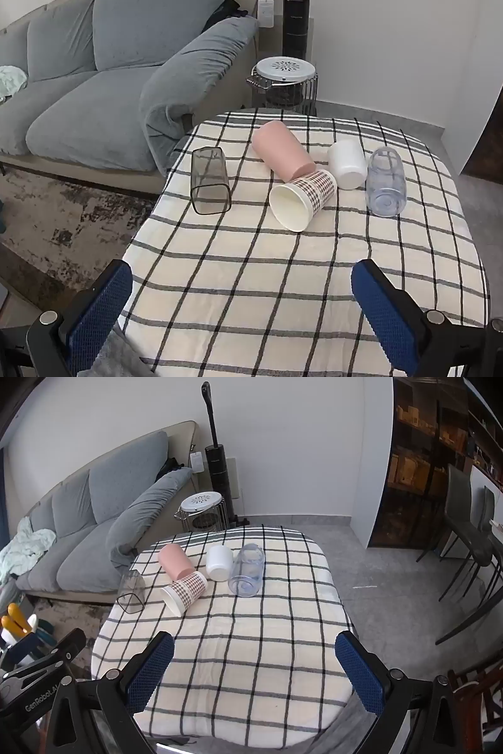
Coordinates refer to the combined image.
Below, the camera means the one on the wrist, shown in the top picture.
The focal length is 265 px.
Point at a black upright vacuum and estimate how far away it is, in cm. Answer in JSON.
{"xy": [295, 6], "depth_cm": 87.3}
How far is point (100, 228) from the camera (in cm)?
98.2
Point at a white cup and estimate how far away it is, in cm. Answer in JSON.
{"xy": [349, 163], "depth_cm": 40.7}
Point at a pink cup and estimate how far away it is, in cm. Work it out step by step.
Position in the image: (282, 150)
Opposite edges: (266, 166), (298, 140)
Size in pixels = √((298 − 266)² + (166 − 140)²) = 41 px
Physical size ≈ 7.1 cm
Depth = focal length × physical size / size in pixels = 265 × 7.1 / 41 = 45.9 cm
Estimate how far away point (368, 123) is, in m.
0.578
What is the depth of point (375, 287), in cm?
8.1
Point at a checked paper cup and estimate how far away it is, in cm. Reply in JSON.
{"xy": [304, 197], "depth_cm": 35.1}
